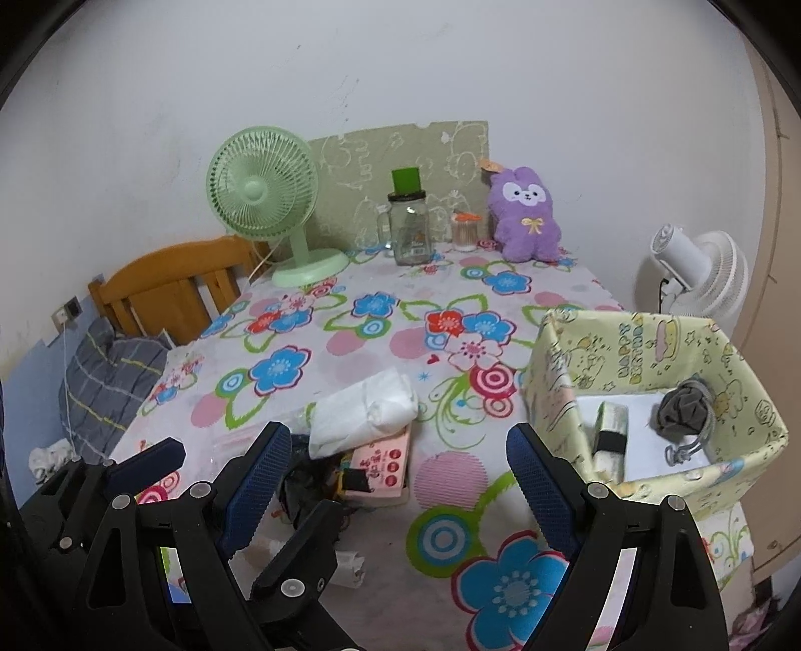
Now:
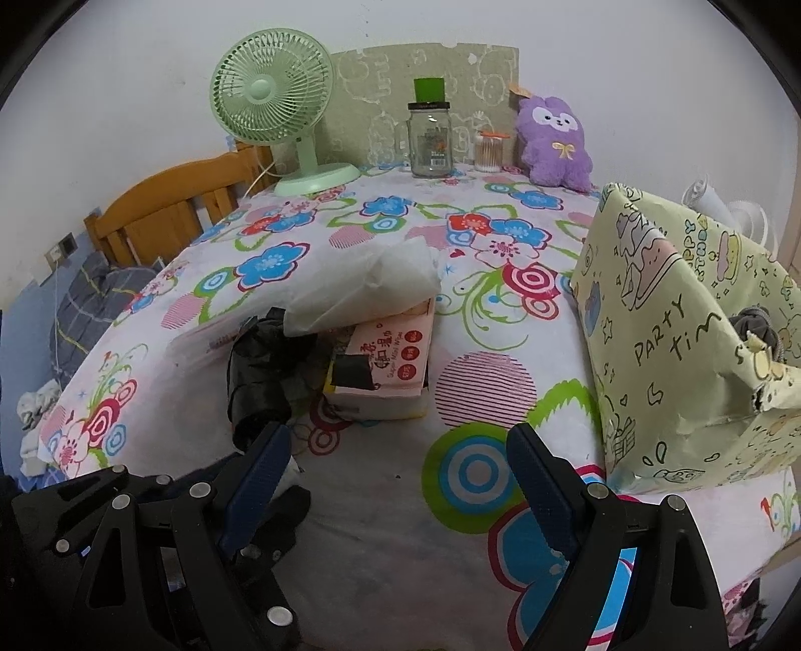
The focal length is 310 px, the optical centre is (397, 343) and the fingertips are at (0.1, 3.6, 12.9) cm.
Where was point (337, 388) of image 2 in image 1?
[346, 491]
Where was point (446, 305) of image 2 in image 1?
[423, 411]
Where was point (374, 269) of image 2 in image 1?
[372, 410]
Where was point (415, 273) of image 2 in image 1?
[400, 409]
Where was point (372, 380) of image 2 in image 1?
[368, 486]
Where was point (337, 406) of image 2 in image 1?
[347, 500]
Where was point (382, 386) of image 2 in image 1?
[375, 490]
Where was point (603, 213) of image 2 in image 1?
[540, 341]
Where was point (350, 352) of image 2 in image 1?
[353, 466]
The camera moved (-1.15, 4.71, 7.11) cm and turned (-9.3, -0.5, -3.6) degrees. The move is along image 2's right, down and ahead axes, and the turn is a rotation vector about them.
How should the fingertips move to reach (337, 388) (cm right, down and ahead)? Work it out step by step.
In image 1: (346, 491)
Lens distortion: too large to triangulate
Depth ≈ 14.0 cm
Right of the camera = (x - centre x) * depth / focal length = (337 - 397) * 14.0 / 310 = -2.7 cm
Down from the camera = (y - centre y) * depth / focal length = (388 - 343) * 14.0 / 310 = 2.0 cm
Offset = (right, down, depth) - fingertips = (-2.7, 2.0, 14.0) - (0.1, 3.6, 12.9) = (-2.8, -1.6, 1.1) cm
If I closed now, would that point be between the fingertips? maybe
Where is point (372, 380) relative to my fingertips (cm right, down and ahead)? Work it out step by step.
In image 1: (368, 486)
Lens distortion: too large to triangulate
Depth ≈ 13.9 cm
Right of the camera = (x - centre x) * depth / focal length = (372 - 397) * 13.9 / 310 = -1.1 cm
Down from the camera = (y - centre y) * depth / focal length = (380 - 343) * 13.9 / 310 = 1.7 cm
Offset = (right, down, depth) - fingertips = (-1.1, 1.7, 13.9) - (0.1, 3.6, 12.9) = (-1.2, -1.9, 1.0) cm
If I closed now, would that point be between the fingertips? maybe
